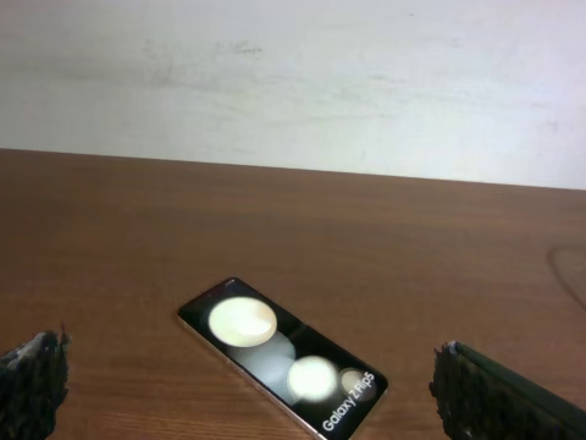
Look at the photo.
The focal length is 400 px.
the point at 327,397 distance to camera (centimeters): 27.7
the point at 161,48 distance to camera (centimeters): 53.3
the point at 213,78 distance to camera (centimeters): 55.6
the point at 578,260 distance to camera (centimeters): 47.7
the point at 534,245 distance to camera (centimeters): 49.8
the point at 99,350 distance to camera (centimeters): 29.3
